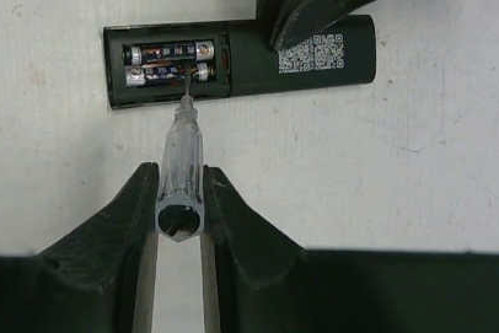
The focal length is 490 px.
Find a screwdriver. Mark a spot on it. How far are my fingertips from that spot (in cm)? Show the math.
Where the fingertips would meet: at (178, 177), depth ≈ 14.9 cm
Screwdriver: at (181, 198), depth ≈ 11.9 cm
Ahead = object depth − fingertip depth = 11.9 − 14.9 = -3.0 cm
Right of the fingertips ≈ 0.1 cm
Down from the fingertips ≈ 0.1 cm
Straight-line distance = √(ahead² + right² + down²) = √((-3.0)² + 0.1² + 0.1²) = 3.0 cm
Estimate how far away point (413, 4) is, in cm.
29.8
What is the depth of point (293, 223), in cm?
27.5
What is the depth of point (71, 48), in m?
0.235
